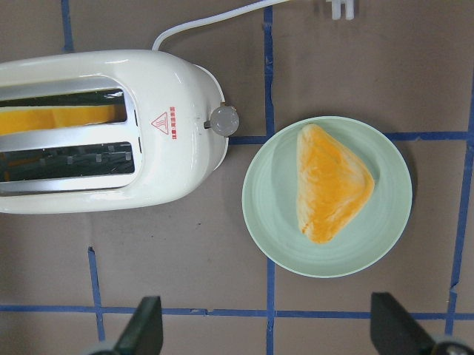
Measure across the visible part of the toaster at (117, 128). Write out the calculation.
Real size ≈ 12.6 cm
Edge pixels: (114, 50), (121, 208)
Apparent size = sqrt((121 - 114)^2 + (208 - 50)^2) = 158 px
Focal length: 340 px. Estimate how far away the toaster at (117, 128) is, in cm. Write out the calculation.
Distance from the camera = focal length * real size / apparent size = 340 * 12.6 / 158 = 27.1 cm
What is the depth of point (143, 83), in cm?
26.3
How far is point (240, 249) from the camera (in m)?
0.46
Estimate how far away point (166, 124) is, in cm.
26.6
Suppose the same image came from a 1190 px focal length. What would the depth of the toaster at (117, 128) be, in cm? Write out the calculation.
Distance from the camera = focal length * real size / apparent size = 1190 * 12.6 / 158 = 94.9 cm
